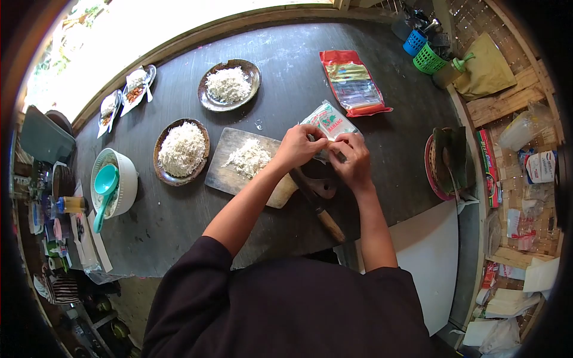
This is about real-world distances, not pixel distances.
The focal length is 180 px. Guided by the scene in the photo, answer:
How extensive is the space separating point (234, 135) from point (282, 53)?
0.320 meters

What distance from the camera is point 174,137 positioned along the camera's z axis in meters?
0.412

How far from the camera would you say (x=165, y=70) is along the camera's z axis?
1.525ft

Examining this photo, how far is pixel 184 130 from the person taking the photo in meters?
0.420

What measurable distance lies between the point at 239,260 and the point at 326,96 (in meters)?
0.506

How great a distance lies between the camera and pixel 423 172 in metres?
0.463

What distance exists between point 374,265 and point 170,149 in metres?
0.568

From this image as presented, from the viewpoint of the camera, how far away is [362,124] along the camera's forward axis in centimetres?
47.2

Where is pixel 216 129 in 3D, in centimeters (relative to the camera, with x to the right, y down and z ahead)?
(-19.7, -15.2, 45.1)

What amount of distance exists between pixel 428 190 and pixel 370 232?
0.981ft

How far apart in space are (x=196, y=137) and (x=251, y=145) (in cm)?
14.9

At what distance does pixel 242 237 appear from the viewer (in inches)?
13.25

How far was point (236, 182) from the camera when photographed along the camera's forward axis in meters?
0.433

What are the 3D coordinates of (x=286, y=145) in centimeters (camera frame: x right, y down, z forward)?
(-0.5, -7.9, 35.1)

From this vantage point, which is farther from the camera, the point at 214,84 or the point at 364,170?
the point at 214,84

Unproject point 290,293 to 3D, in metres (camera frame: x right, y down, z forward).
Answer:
(0.002, 0.176, 0.265)

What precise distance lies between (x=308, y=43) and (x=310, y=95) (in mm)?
228

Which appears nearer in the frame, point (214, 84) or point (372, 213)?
point (372, 213)

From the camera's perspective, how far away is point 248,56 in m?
0.471

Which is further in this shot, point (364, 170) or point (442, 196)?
point (442, 196)

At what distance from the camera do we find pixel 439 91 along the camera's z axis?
0.479 m
